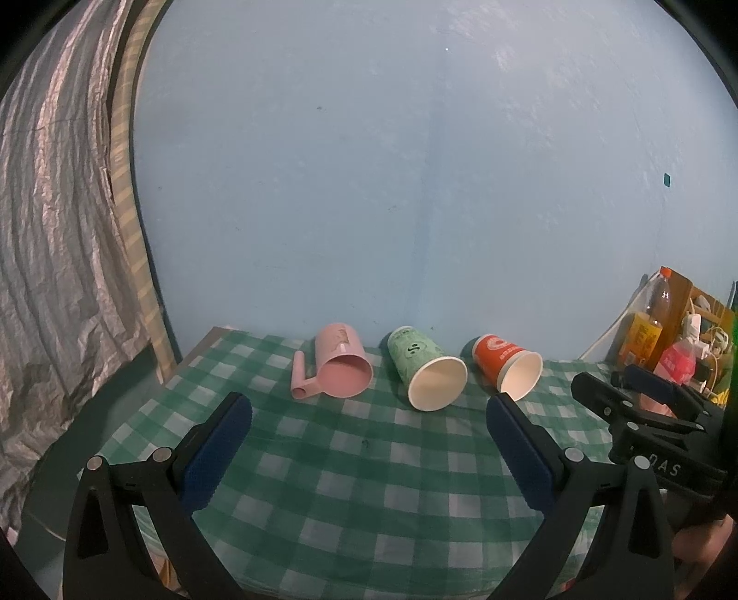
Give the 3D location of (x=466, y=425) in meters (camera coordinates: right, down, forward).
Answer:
(0.131, 0.152, 0.340)

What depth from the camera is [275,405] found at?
339 mm

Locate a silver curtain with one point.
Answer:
[51,231]

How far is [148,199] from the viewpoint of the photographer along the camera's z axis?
37.0 centimetres

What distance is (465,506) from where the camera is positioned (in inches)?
9.06

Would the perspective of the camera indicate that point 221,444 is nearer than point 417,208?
Yes

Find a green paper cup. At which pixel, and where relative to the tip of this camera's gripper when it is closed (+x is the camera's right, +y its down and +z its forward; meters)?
(427,372), offset (0.076, 0.042, 0.217)

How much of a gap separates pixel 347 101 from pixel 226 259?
312 mm

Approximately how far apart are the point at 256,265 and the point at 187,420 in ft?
0.861

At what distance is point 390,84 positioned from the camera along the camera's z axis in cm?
28.3

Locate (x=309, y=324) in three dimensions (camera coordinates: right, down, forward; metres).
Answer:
(-0.099, 0.022, 0.477)

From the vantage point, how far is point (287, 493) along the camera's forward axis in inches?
9.03

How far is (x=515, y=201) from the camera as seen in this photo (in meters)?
0.355

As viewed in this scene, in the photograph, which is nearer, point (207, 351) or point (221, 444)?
point (221, 444)

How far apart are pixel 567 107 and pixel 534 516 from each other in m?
0.549

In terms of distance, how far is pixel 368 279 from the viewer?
43.5cm

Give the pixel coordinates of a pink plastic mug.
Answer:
(339, 363)

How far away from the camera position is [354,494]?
241mm

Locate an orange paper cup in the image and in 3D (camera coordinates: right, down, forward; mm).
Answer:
(508, 365), at (201, 76, 365)

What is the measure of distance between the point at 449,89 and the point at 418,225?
0.208 m

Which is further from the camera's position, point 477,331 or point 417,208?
point 477,331
